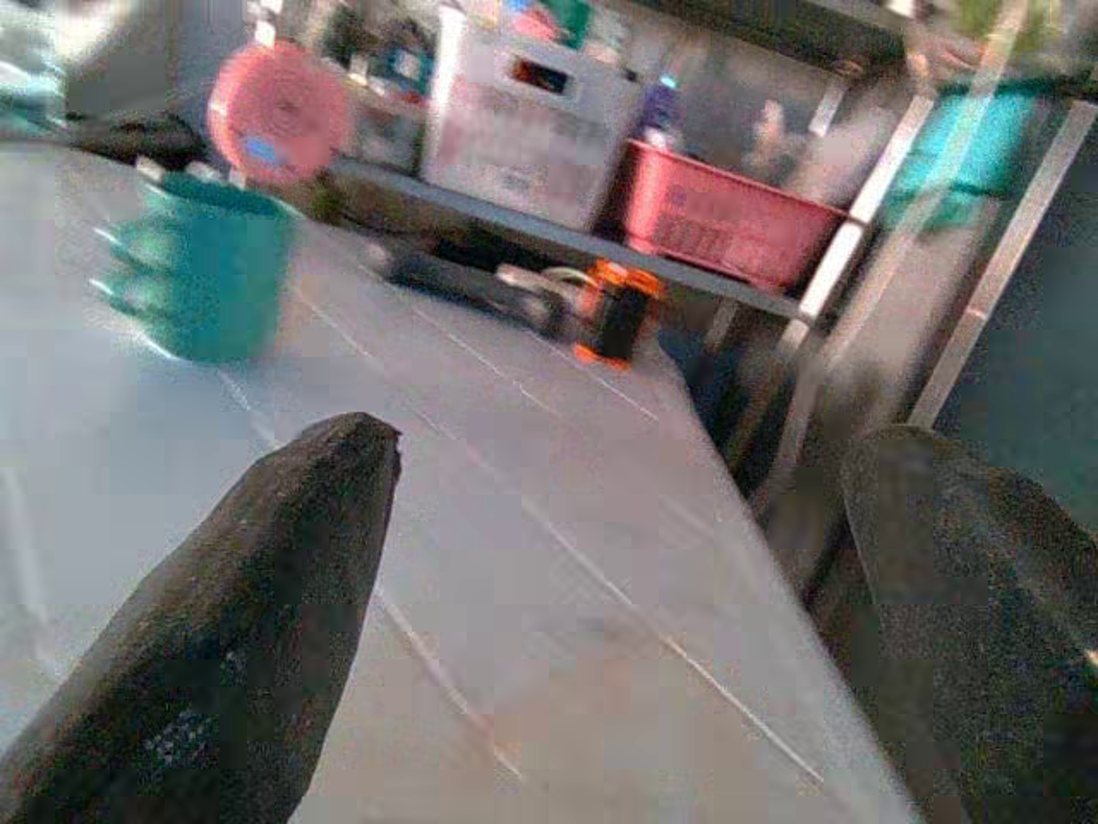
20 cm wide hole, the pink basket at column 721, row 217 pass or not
yes

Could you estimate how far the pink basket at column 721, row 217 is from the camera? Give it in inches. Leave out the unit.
34.2

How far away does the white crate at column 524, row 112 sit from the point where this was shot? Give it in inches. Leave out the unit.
32.2

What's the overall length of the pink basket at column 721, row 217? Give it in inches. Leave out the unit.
10.3

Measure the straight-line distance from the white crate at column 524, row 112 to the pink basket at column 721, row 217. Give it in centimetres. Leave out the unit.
27.4

